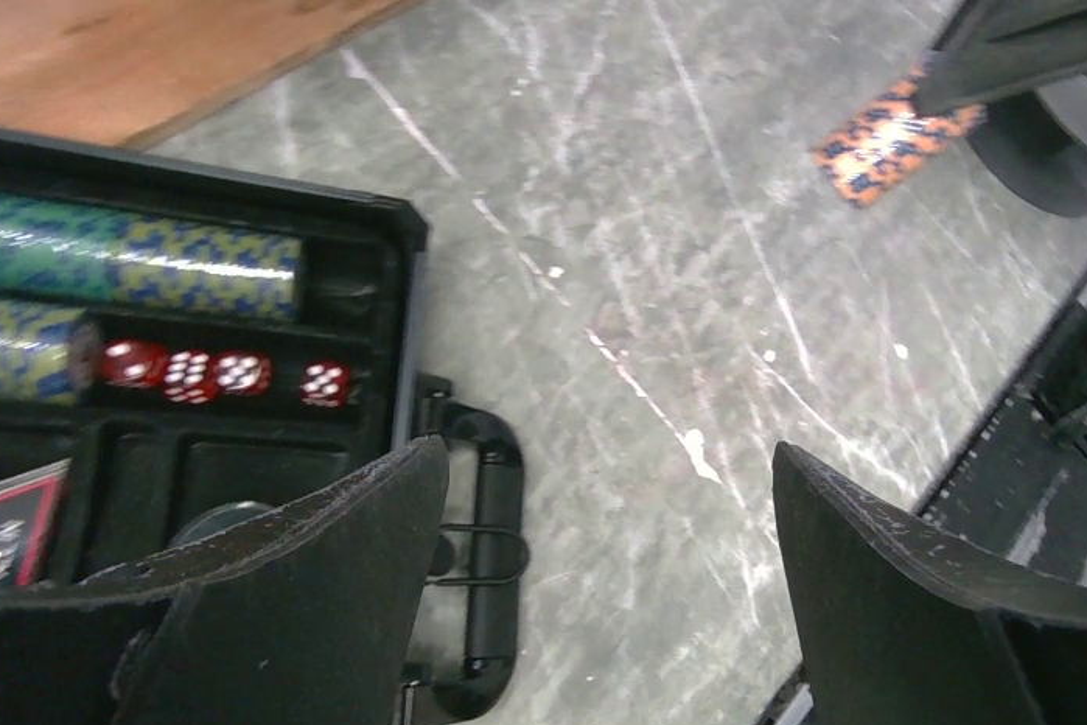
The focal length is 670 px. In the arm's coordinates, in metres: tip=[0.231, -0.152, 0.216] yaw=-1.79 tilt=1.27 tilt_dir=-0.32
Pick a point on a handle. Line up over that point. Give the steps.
Handle: at (482, 529)
Where the gripper would land: (492, 546)
Gap right in the picture ~ -0.006 m
Gap up in the picture ~ 0.007 m
Picture right, in the arm's axes = (cos(yaw), sin(yaw)) = (cos(-1.79), sin(-1.79)) = (-0.217, -0.976)
Picture up, in the arm's axes = (-sin(yaw), cos(yaw)) = (0.976, -0.217)
Move = gap right * picture right + gap up * picture up = -0.006 * (-0.217, -0.976) + 0.007 * (0.976, -0.217) = (0.008, 0.004) m
New position = tip + move = (0.231, -0.152) + (0.008, 0.004) = (0.239, -0.148) m
Distance to move = sqrt(0.008**2 + 0.004**2) = 0.009 m
Lined up already (within 0.02 m)? 0.009 < 0.02, so yes
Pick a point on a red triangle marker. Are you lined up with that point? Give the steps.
Red triangle marker: at (11, 511)
Where the gripper would land: (492, 546)
Gap right in the picture ~ -0.187 m
Gap up in the picture ~ 0.003 m
Picture right, in the arm's axes = (cos(yaw), sin(yaw)) = (cos(-1.79), sin(-1.79)) = (-0.217, -0.976)
Picture up, in the arm's axes = (-sin(yaw), cos(yaw)) = (0.976, -0.217)
Move = gap right * picture right + gap up * picture up = -0.187 * (-0.217, -0.976) + 0.003 * (0.976, -0.217) = (0.044, 0.182) m
New position = tip + move = (0.231, -0.152) + (0.044, 0.182) = (0.275, 0.030) m
Distance to move = sqrt(0.044**2 + 0.182**2) = 0.187 m
Lined up (within 0.02 m)? 0.187 >= 0.02, so no
